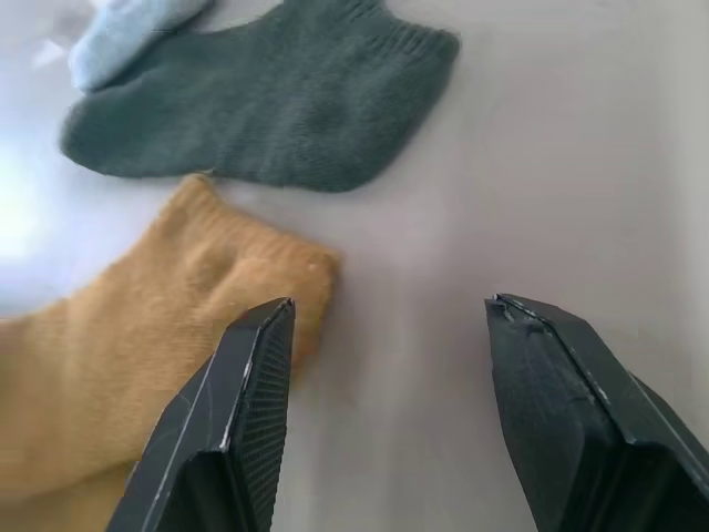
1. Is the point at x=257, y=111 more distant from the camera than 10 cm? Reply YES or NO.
YES.
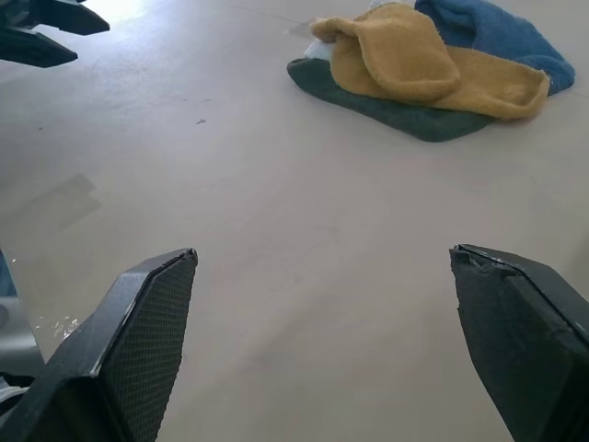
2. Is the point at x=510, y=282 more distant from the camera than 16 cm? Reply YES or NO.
NO.
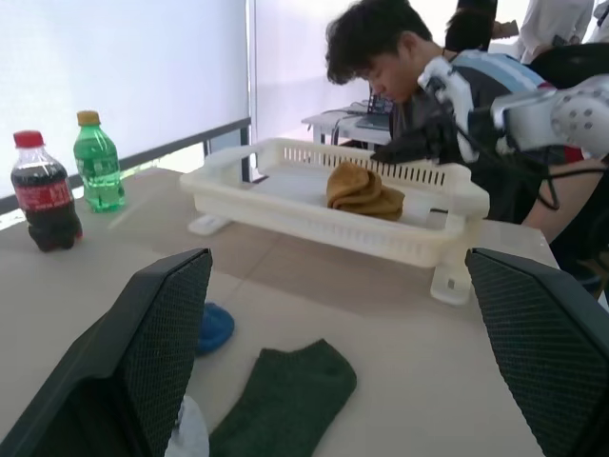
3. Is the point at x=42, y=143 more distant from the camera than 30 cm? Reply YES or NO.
YES.
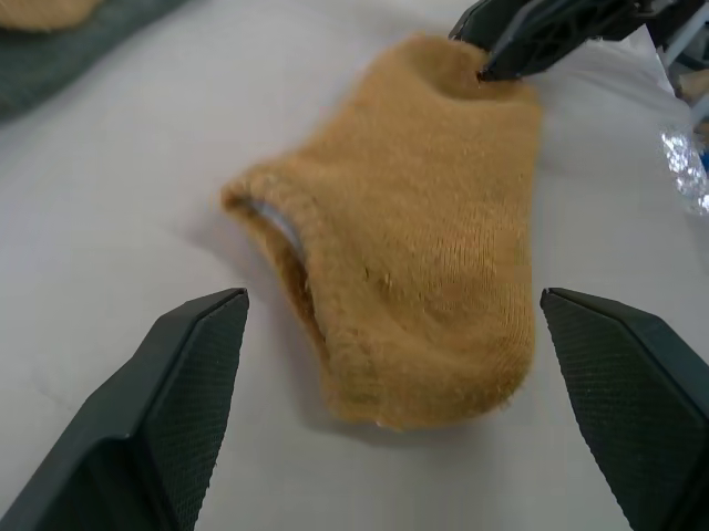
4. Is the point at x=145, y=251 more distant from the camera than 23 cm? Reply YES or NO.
NO.
